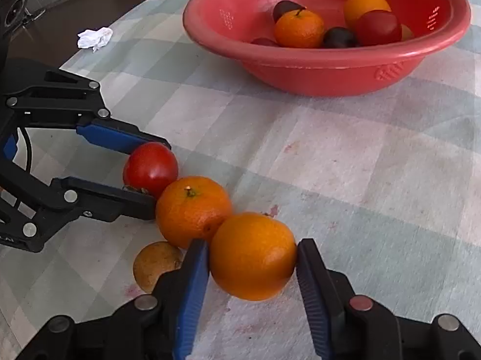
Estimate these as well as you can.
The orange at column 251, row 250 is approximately three centimetres in width.
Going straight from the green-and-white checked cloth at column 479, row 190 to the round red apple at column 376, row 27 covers eleven centimetres.
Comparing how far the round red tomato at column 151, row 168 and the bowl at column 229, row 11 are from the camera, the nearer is the round red tomato.
